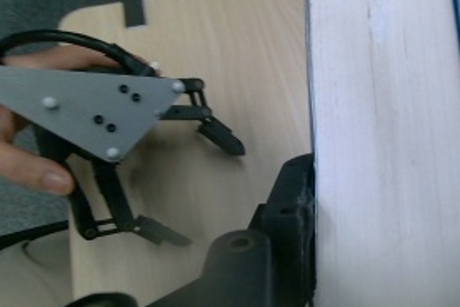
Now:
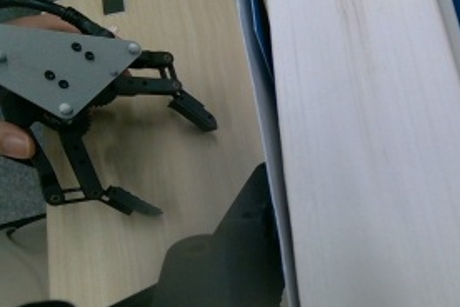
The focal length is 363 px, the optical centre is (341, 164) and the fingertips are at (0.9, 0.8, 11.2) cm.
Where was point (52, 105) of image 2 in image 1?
[100, 150]
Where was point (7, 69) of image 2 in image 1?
[59, 115]
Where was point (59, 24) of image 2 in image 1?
[98, 57]
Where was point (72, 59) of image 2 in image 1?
[119, 102]
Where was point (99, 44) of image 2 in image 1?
[145, 84]
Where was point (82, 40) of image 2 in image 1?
[129, 82]
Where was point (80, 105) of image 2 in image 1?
[127, 149]
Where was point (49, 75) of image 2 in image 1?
[97, 120]
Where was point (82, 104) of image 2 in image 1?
[128, 147]
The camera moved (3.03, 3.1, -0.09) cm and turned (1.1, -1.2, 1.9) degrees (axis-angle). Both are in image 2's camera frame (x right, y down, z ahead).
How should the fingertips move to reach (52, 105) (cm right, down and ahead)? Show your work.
In image 1: (100, 150)
Lens distortion: small
With the camera's turn undone = (100, 150) rotated by (-1.1, 1.2, -1.9) degrees = (111, 165)
Parallax in y = 165 - 105 = 60 px
Pixels from centre = 165 - 164 = 1 px
Depth = (focal length · move down - pixels from centre · move ahead) / parallax = (363 · 3.1 - 1 · (-0.09)) / 60 = (1125.3 - (-0.09)) / 60 = 1125.39 / 60 = 18.8 cm
Right of the camera ≈ -15.2 cm
Down from the camera ≈ -3.1 cm
Offset = (right, down, depth) - fingertips = (-15.2, -3.1, 18.8) - (0.9, 0.8, 11.2) = (-16.1, -3.9, 7.6) cm
Is that point where the fingertips would close? no
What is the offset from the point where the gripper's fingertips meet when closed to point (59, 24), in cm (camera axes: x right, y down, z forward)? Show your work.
In image 1: (98, 57)
Lens distortion: small
With the camera's turn undone = (98, 57) rotated by (-1.1, 1.2, -1.9) degrees = (107, 74)
Parallax in y = 74 - 24 = 50 px
Pixels from centre = 74 - 164 = -90 px
Depth = (focal length · move down - pixels from centre · move ahead) / parallax = (363 · 3.1 - (-90) · (-0.09)) / 50 = (1125.3 - 8.1) / 50 = 1117.2 / 50 = 22.3 cm
Right of the camera ≈ -17.6 cm
Down from the camera ≈ -8.7 cm
Offset = (right, down, depth) - fingertips = (-17.6, -8.7, 22.3) - (0.9, 0.8, 11.2) = (-18.5, -9.5, 11.1) cm
Is that point where the fingertips would close? no
